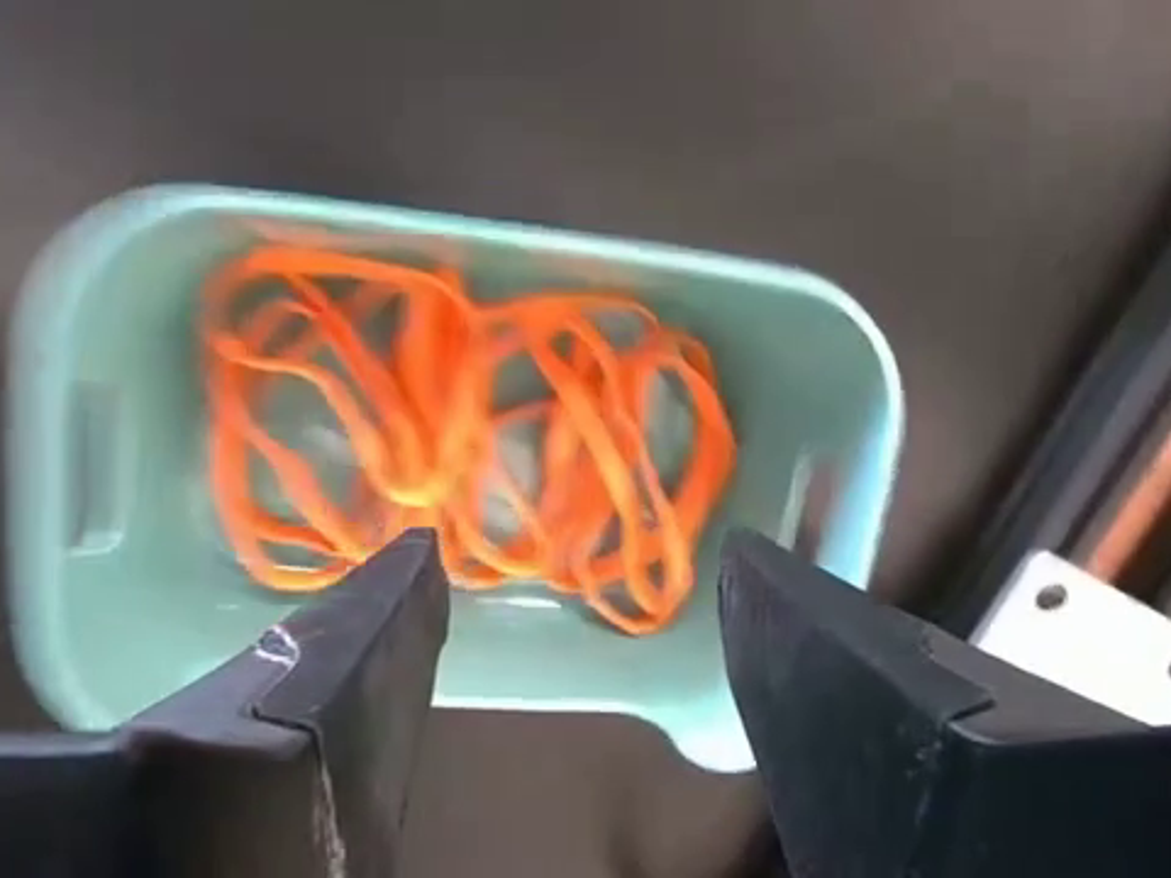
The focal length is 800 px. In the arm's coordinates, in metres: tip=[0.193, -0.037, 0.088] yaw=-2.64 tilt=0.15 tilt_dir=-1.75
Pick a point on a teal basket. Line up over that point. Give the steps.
Teal basket: at (450, 454)
Spot straight below the gripper: (532, 434)
Offset right in the image ≈ -0.020 m
Offset up in the image ≈ -0.001 m
Image right, in the arm's axes = (cos(yaw), sin(yaw)) = (cos(-2.64), sin(-2.64)) = (-0.877, -0.481)
Image up, in the arm's axes = (-sin(yaw), cos(yaw)) = (0.481, -0.877)
Move = offset right · image right + offset up · image up = -0.020 · (-0.877, -0.481) + (-0.001) · (0.481, -0.877) = (0.017, 0.010) m
Goal = tip + move = (0.193, -0.037) + (0.017, 0.010) = (0.210, -0.027) m
Distance to move = √(0.017² + 0.010²) = 0.01972 m
Already lined up (within 0.02 m)? 0.01972 < 0.02, so yes
